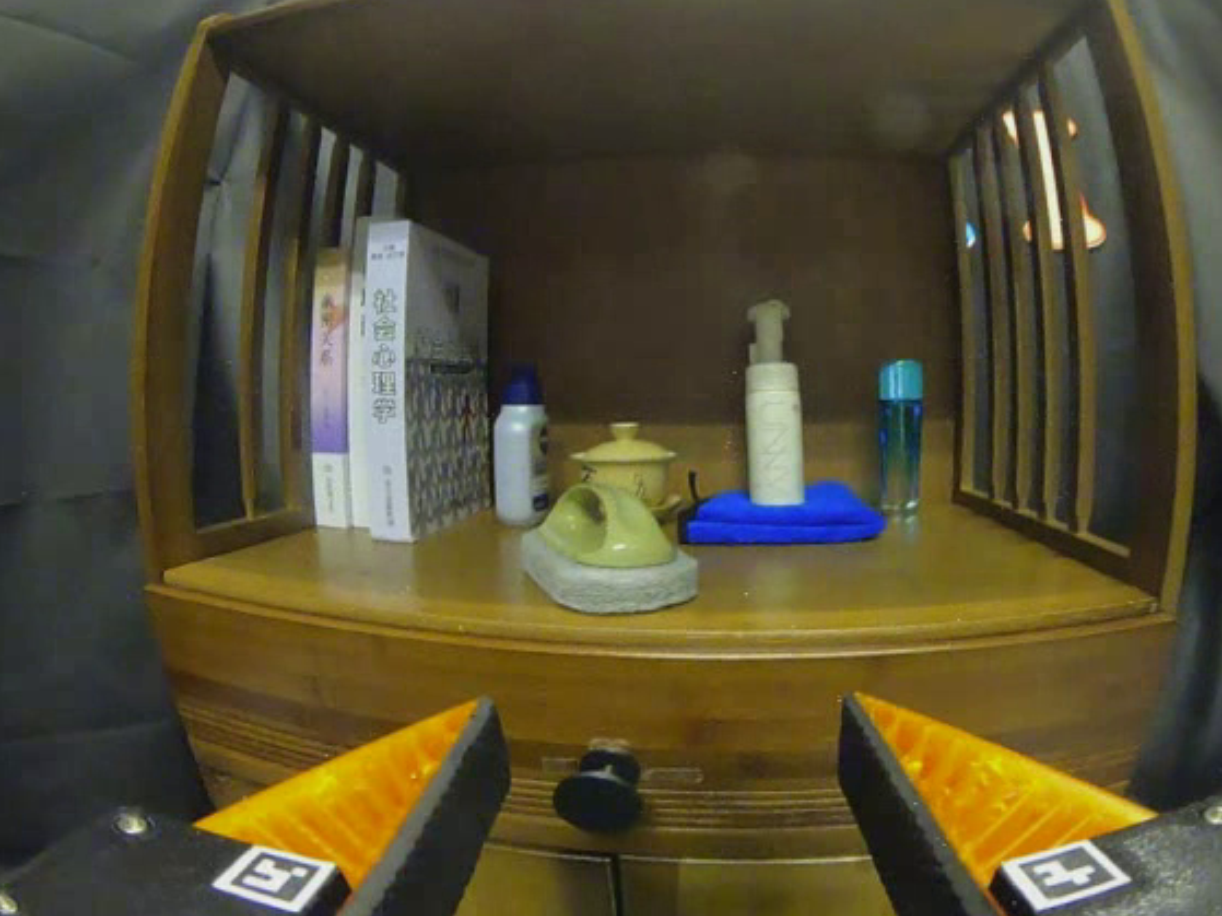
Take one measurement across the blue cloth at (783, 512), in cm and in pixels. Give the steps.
Real size ~ 12.6 cm
Endpoints: (696, 512), (877, 512)
Size in the image = 877 - 696 = 181 px
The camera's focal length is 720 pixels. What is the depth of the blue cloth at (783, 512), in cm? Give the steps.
Depth = focal length * real size / size in the image = 720 * 12.6 / 181 = 50.1 cm
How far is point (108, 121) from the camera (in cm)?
74.1
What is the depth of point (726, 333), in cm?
64.1
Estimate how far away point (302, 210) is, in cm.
47.1
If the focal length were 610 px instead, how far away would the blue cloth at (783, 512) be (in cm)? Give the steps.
Depth = focal length * real size / size in the image = 610 * 12.6 / 181 = 42.5 cm
